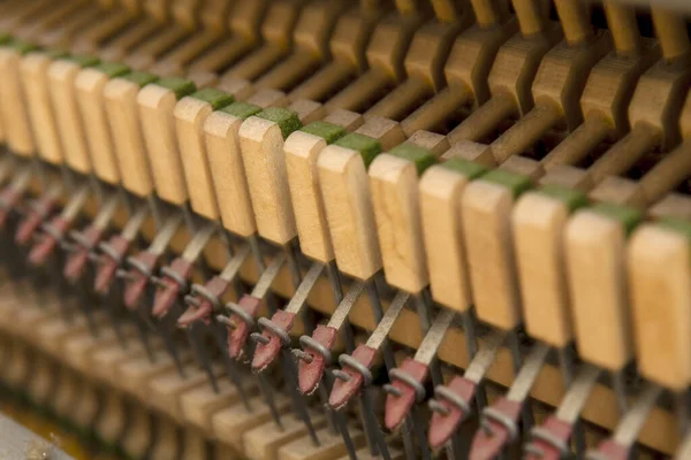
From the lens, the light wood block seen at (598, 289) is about 29 cm away.
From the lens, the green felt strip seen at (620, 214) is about 29 cm away.
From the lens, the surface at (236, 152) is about 35 cm away.
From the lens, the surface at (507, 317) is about 31 cm away.
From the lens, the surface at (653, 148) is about 33 cm away.
